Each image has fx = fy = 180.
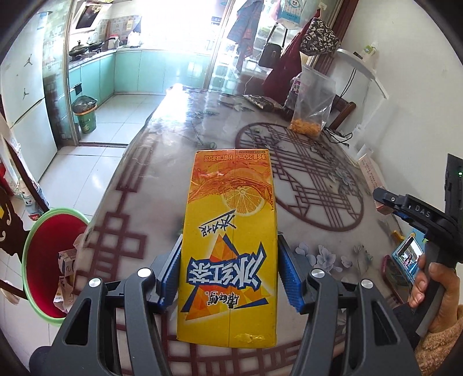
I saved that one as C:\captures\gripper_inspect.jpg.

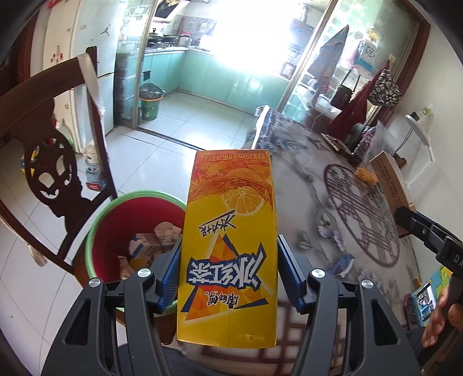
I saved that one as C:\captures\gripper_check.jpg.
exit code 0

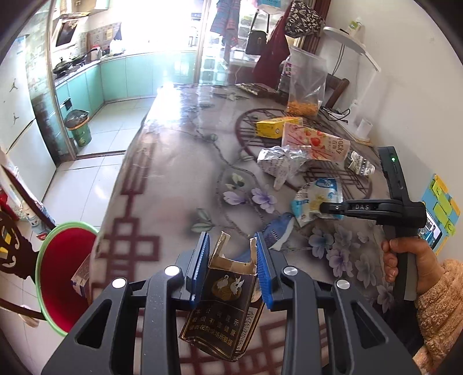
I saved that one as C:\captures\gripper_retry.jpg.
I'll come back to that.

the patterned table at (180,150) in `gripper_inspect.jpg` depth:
358 mm.
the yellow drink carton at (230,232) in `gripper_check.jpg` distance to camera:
101 mm.
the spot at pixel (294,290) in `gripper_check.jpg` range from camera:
74 mm.
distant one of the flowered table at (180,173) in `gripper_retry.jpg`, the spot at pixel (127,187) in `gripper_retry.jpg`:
The flowered table at (180,173) in `gripper_retry.jpg`.
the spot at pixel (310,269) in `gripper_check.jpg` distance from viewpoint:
80 mm.
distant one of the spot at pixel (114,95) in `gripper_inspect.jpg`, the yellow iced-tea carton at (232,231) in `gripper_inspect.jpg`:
The spot at pixel (114,95) in `gripper_inspect.jpg`.
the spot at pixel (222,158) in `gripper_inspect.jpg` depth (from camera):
125 mm.
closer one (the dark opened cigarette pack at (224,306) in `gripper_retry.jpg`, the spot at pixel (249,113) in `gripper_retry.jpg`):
The dark opened cigarette pack at (224,306) in `gripper_retry.jpg`.
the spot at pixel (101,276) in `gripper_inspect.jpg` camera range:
165 mm.
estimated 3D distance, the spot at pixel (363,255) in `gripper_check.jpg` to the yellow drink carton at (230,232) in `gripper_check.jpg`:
418 mm.
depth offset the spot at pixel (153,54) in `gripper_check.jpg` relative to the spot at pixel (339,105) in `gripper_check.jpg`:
393 mm.
